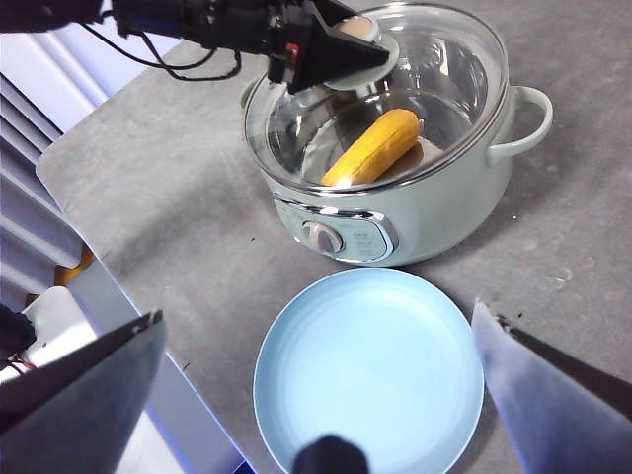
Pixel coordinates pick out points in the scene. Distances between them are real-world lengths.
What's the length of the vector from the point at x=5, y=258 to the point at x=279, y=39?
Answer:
approx. 139.4cm
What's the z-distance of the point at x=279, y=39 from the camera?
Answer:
approx. 34.5cm
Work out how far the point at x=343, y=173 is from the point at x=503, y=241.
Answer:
approx. 17.0cm
